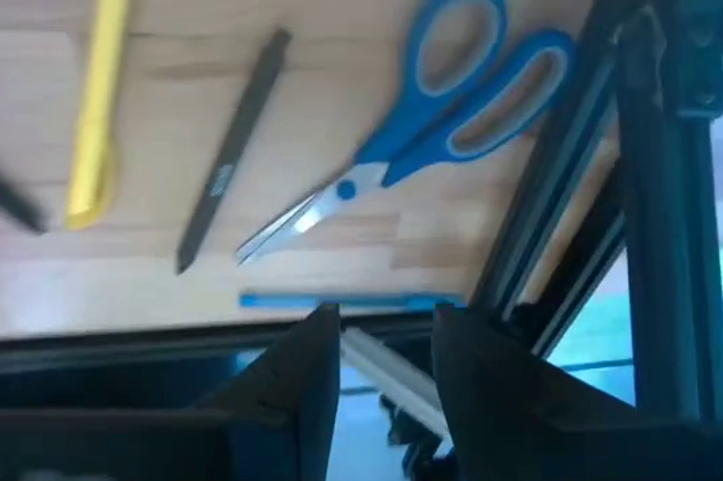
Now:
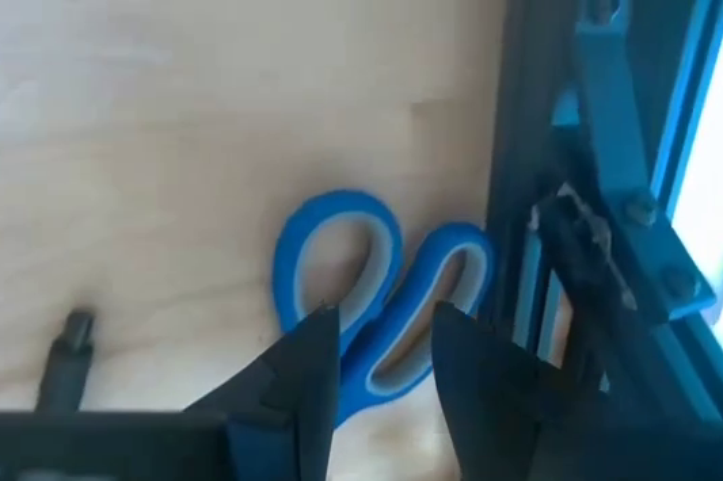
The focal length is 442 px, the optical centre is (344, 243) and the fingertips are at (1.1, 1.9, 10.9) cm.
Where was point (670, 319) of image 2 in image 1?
[680, 116]
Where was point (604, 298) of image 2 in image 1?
[643, 95]
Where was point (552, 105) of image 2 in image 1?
out of view
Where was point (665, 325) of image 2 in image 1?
[673, 120]
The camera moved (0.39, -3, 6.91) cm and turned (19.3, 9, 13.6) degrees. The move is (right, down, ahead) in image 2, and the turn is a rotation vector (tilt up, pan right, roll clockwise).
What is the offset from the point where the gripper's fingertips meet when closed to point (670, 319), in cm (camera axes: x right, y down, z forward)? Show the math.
Match in image 1: (680, 116)
Lens distortion: small
Without the rotation = (680, 116) rotated by (-19.3, -9, -13.6) degrees = (550, 215)
Disparity in x = 550 - 670 = -120 px
Pixels from centre = 550 - 344 = 206 px
Depth = (focal length · move right - pixels from centre · move ahead) / disparity = (442 · 0.39 - 206 · 6.91) / (-120) = (172.38 - 1423.46) / (-120) = -1251.08 / (-120) = 10.4 cm
Right of the camera = (x - centre x) · depth / focal length = (670 - 344) · 10.4 / 442 = 7.7 cm
Down from the camera = (y - centre y) · depth / focal length = (319 - 243) · 10.4 / 442 = 1.8 cm
Offset = (right, down, depth) - fingertips = (7.7, 1.8, 10.4) - (1.1, 1.9, 10.9) = (6.6, -0.1, -0.5) cm
Between the fingers? no
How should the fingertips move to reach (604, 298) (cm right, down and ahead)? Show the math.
Match in image 1: (643, 95)
Lens distortion: small
Without the rotation = (643, 95) rotated by (-19.3, -9, -13.6) degrees = (515, 205)
Disparity in y = 205 - 298 = -93 px
Pixels from centre = 205 - 243 = -38 px
Depth = (focal length · move down - pixels from centre · move ahead) / disparity = (442 · (-3) - (-38) · 6.91) / (-93) = (-1326 - (-262.58)) / (-93) = -1063.42 / (-93) = 11.4 cm
Right of the camera = (x - centre x) · depth / focal length = (604 - 344) · 11.4 / 442 = 6.7 cm
Down from the camera = (y - centre y) · depth / focal length = (298 - 243) · 11.4 / 442 = 1.4 cm
Offset = (right, down, depth) - fingertips = (6.7, 1.4, 11.4) - (1.1, 1.9, 10.9) = (5.6, -0.5, 0.5) cm
Between the fingers? no
